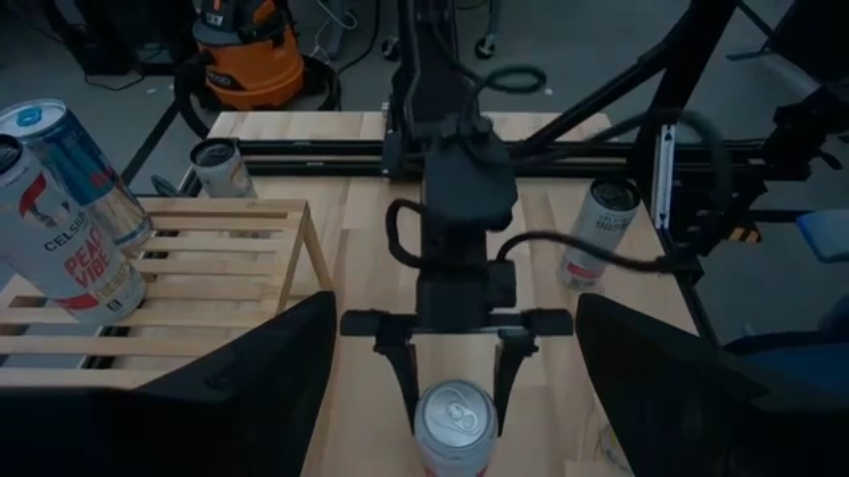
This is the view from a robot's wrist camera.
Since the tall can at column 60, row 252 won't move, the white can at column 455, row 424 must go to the left in the image to meet it.
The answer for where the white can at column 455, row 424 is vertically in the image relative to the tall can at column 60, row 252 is down.
